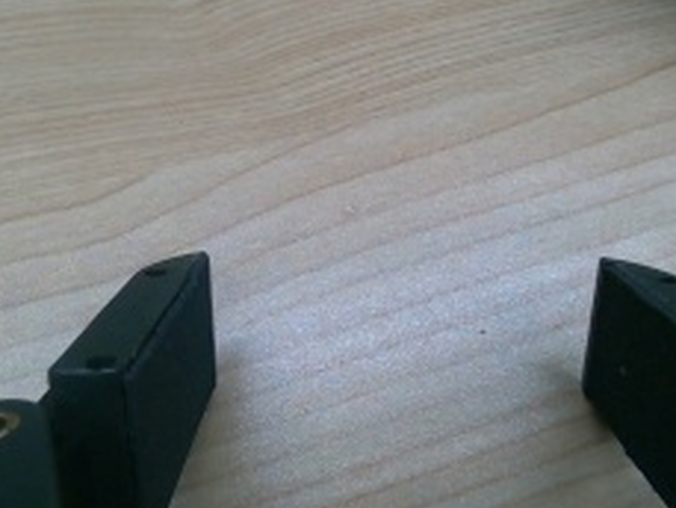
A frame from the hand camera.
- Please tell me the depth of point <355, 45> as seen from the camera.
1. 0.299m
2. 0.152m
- 2.
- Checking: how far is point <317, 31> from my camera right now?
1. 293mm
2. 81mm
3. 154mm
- 3.
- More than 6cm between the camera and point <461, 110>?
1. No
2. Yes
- 2.
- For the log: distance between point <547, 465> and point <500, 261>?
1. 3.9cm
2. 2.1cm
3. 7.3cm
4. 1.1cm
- 1.
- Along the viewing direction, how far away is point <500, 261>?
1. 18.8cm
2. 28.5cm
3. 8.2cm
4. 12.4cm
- 4.
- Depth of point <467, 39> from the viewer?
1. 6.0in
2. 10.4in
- 1.
